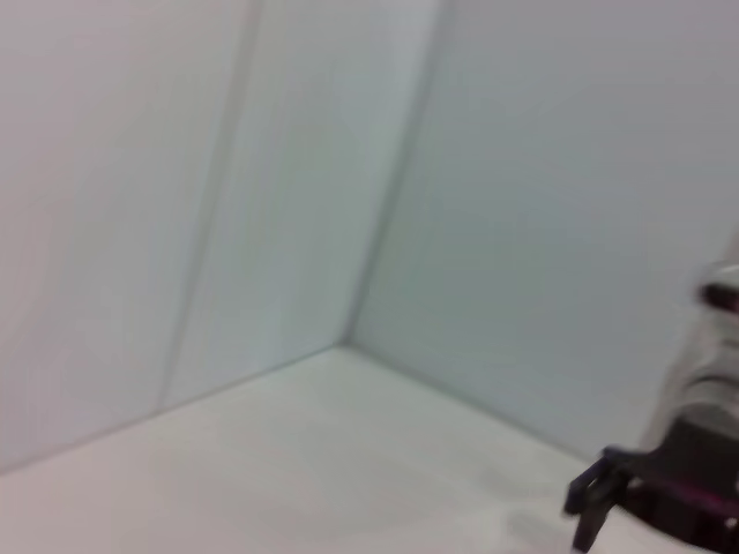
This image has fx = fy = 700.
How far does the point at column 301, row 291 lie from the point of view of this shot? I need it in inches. 31.5
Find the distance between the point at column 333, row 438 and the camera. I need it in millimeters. 706
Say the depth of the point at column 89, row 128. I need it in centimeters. 44.3
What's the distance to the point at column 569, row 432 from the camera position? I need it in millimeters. 878
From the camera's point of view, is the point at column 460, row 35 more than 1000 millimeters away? no
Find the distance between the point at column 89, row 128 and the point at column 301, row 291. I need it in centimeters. 38.6
